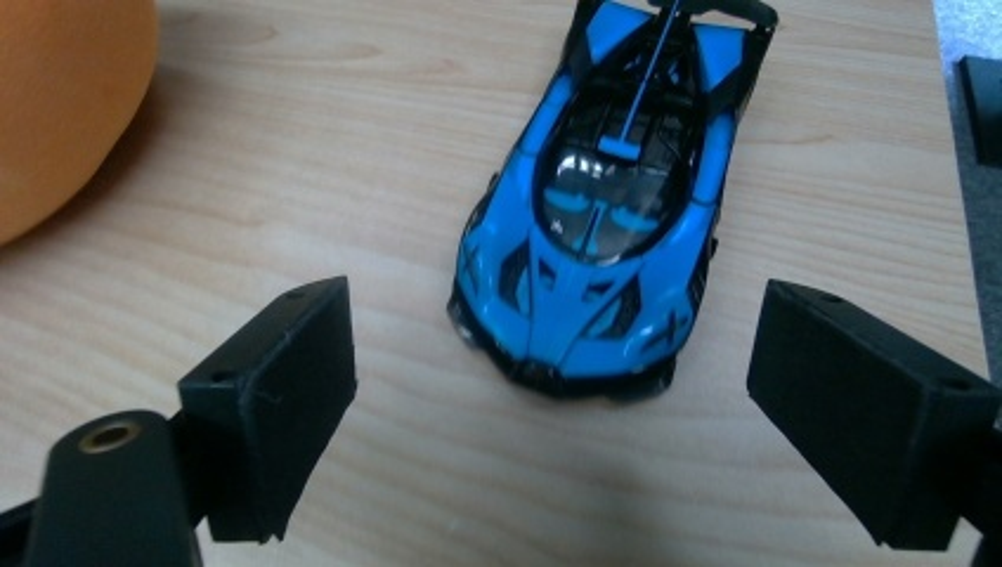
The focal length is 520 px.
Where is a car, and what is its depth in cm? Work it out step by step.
Pixel: (589, 242)
Edges: (509, 158), (719, 215)
Apparent size = sqrt((719 - 509)^2 + (215 - 158)^2) = 218 px
True size: about 6.3 cm
Depth = focal length * true size / apparent size = 520 * 6.3 / 218 = 15.0 cm
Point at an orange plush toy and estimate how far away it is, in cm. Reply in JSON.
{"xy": [79, 43], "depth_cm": 15.0}
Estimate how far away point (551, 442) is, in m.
0.14
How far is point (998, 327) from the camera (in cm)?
79.5
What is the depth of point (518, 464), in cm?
13.5
